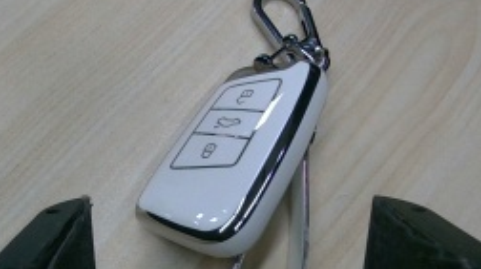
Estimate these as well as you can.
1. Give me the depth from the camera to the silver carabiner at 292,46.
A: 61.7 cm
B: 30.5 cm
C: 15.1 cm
C
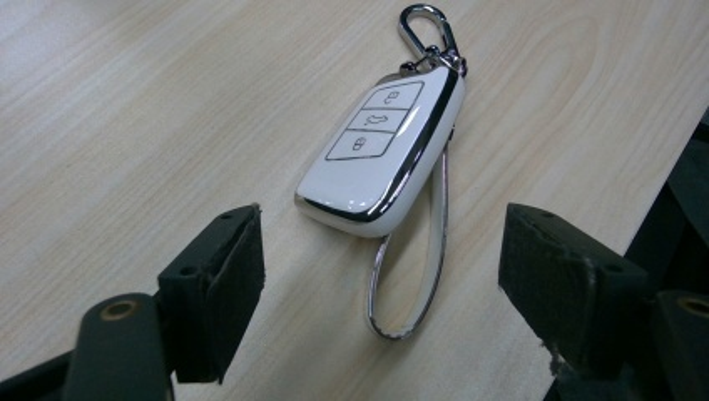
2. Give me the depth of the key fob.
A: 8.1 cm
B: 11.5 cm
B
